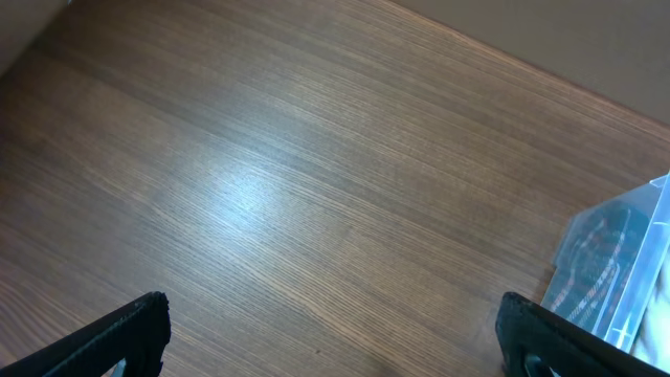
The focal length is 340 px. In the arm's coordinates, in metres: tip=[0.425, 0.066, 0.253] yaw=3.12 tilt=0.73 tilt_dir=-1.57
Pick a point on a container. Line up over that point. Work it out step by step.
Container: at (610, 254)
Going straight down, the gripper lands at: (337, 292)
Error right in the image ≈ 0.216 m
Error up in the image ≈ 0.032 m
Image right, in the arm's axes = (cos(yaw), sin(yaw)) = (cos(3.12), sin(3.12)) = (-1.000, 0.022)
Image up, in the arm's axes = (-sin(yaw), cos(yaw)) = (-0.022, -1.000)
Move = error right × image right + error up × image up = 0.216 × (-1.000, 0.022) + 0.032 × (-0.022, -1.000) = (-0.217, -0.027) m
New position = tip + move = (0.425, 0.066) + (-0.217, -0.027) = (0.208, 0.039) m
Distance to move = √((-0.217)² + (-0.027)²) = 0.219 m
Lined up to begin with (within 0.02 m)? 0.219 ≥ 0.02, so no
